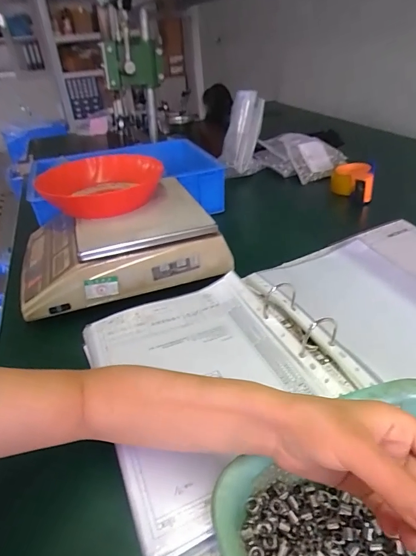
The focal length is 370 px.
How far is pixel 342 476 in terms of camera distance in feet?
0.831

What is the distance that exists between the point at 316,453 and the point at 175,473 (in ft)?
0.529

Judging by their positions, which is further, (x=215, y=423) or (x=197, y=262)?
(x=197, y=262)

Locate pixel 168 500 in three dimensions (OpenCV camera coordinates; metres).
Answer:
(-0.033, 0.190, 0.312)

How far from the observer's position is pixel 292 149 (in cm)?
96.4

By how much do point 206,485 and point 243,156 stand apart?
80.3 centimetres

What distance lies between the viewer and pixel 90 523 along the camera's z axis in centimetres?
34.1

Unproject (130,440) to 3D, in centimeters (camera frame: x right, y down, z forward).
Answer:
(-6.8, 14.1, 31.7)

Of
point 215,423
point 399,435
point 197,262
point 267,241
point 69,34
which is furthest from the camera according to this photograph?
point 69,34

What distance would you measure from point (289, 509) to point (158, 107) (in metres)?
1.340

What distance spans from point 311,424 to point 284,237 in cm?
69.0

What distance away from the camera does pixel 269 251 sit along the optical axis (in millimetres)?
859

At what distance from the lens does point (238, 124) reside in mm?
897

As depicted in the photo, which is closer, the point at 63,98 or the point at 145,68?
the point at 145,68

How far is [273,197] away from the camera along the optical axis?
94.2 cm

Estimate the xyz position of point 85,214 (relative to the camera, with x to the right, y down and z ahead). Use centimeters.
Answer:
(-18.7, -9.7, 55.9)

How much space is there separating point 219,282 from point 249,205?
433 millimetres

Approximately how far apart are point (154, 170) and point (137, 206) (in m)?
0.083

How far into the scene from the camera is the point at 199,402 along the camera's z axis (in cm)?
28.1

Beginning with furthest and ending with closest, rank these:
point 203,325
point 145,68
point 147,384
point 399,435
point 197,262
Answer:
1. point 145,68
2. point 197,262
3. point 203,325
4. point 147,384
5. point 399,435

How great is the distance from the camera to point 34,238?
0.654 metres

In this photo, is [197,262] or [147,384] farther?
[197,262]

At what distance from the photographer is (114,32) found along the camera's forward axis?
0.908 metres
